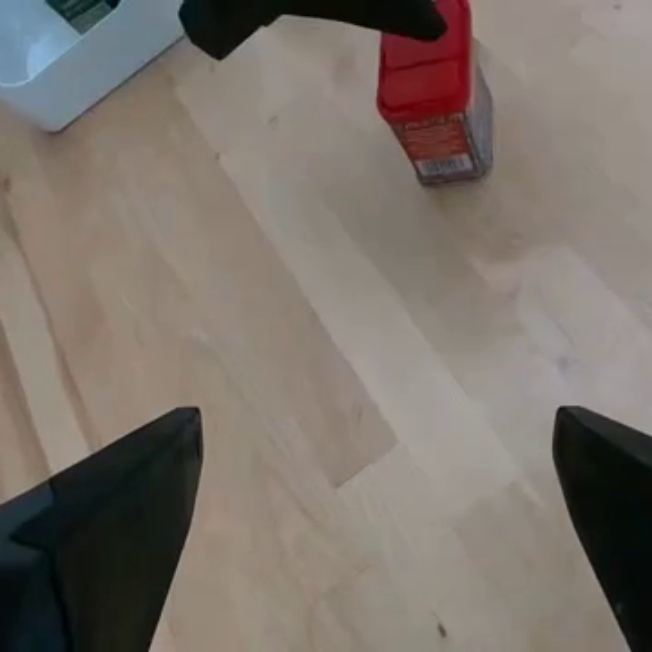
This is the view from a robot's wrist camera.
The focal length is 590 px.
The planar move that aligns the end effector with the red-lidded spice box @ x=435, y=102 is 4.6 centimetres right and 5.9 centimetres up.
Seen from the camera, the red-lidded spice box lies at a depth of 28.6 centimetres.
